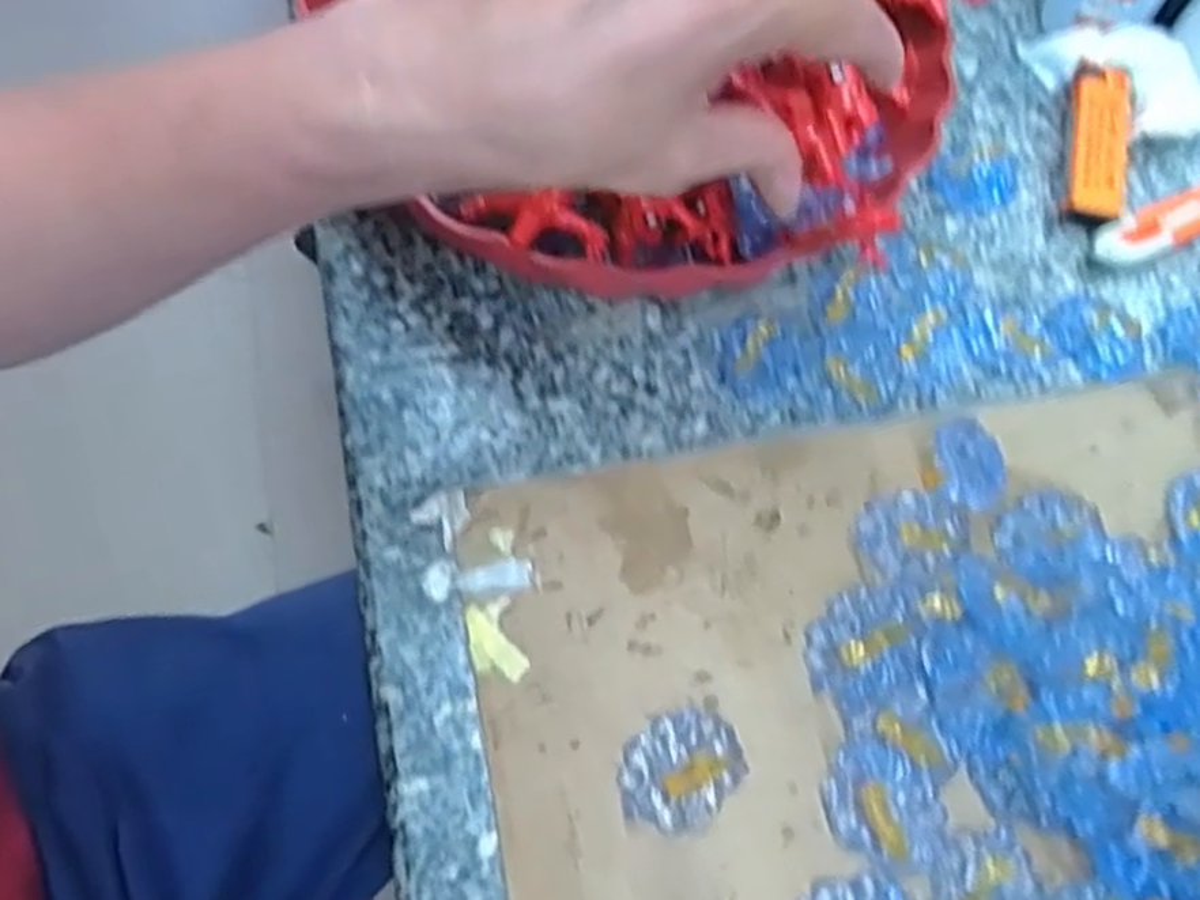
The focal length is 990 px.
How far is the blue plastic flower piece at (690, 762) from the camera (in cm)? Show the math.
Endpoints: (617, 771), (747, 771)
Physical size ≈ 3.8 cm
Apparent size = 747 - 617 = 130 px
Depth = focal length · physical size / apparent size = 990 · 3.8 / 130 = 28.9 cm
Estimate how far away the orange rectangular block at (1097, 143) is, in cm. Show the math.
Endpoints: (1104, 66), (1093, 224)
Physical size ≈ 6.8 cm
Apparent size = √((1104 - 1093)² + (224 - 66)²) = 158 px
Depth = focal length · physical size / apparent size = 990 · 6.8 / 158 = 42.6 cm
